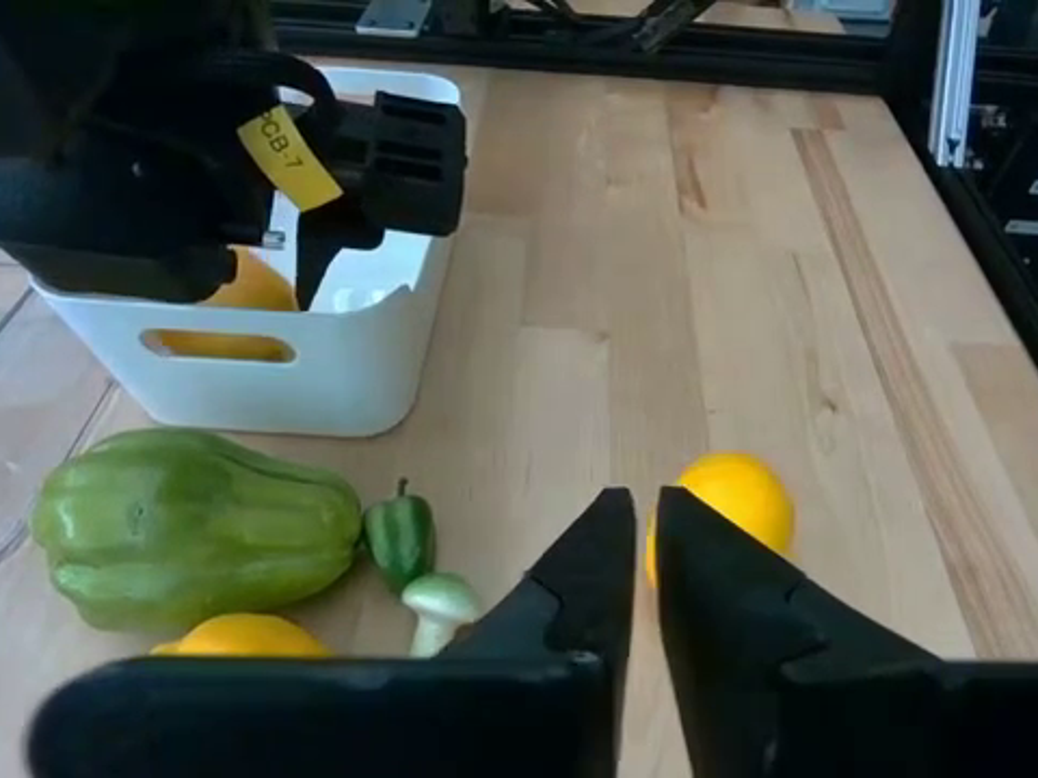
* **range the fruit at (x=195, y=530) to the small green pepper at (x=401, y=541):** 7cm.
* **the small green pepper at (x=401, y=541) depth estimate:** 26cm.
